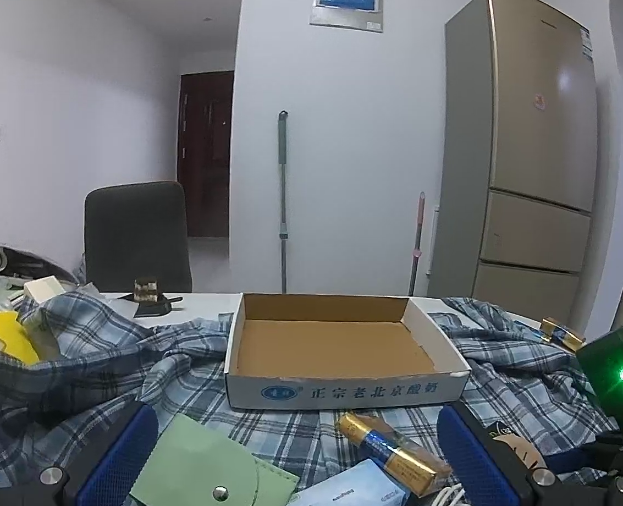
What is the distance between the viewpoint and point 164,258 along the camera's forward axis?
1113 mm

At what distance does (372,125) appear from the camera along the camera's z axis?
141.2 centimetres

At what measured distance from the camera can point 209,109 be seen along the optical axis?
12.333ft

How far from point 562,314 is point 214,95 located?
4.053 meters

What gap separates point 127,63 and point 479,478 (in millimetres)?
3361

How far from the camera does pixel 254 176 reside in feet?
4.783

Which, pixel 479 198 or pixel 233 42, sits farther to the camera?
pixel 233 42

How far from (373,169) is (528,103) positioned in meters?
0.741

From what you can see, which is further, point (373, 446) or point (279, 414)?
point (279, 414)

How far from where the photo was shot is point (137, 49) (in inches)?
97.26

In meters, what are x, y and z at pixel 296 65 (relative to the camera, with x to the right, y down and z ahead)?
(-0.056, -0.842, 1.343)

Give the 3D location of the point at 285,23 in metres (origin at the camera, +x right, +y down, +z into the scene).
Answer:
(-0.105, -1.064, 1.287)

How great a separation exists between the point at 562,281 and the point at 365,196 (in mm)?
917

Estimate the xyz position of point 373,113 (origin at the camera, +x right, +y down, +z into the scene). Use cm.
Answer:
(27.3, -62.5, 139.9)

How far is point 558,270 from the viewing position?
41.28 inches

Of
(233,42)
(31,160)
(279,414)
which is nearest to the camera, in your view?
(279,414)

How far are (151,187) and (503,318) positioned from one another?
1.027 m

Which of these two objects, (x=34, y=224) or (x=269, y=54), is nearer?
(x=269, y=54)

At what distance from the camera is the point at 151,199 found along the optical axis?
101.1 cm

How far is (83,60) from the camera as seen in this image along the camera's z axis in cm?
173.7

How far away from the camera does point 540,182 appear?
0.970 metres

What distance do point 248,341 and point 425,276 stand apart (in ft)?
4.452

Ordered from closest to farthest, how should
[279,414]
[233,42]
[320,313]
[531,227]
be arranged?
[279,414], [320,313], [531,227], [233,42]
